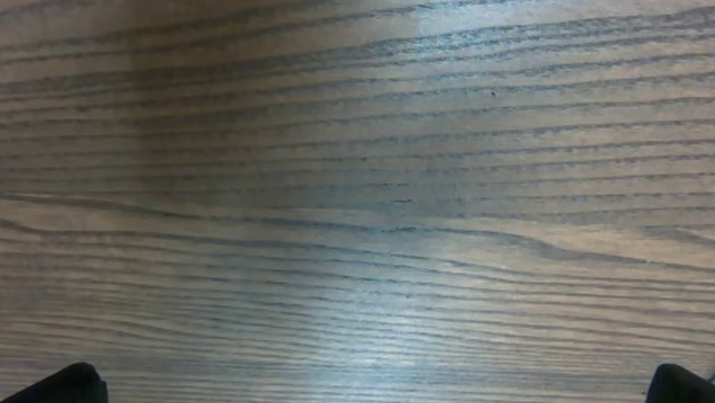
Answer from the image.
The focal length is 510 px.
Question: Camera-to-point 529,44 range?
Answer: The distance between the lens and point 529,44 is 166 millimeters.

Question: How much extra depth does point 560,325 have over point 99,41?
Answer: The additional distance from the camera to point 560,325, beyond point 99,41, is 44 millimeters.

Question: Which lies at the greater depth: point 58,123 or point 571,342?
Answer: Of point 58,123 and point 571,342, the more distant from the viewpoint is point 571,342.

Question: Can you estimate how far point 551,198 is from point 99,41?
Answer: The distance of point 99,41 from point 551,198 is about 164 millimeters.

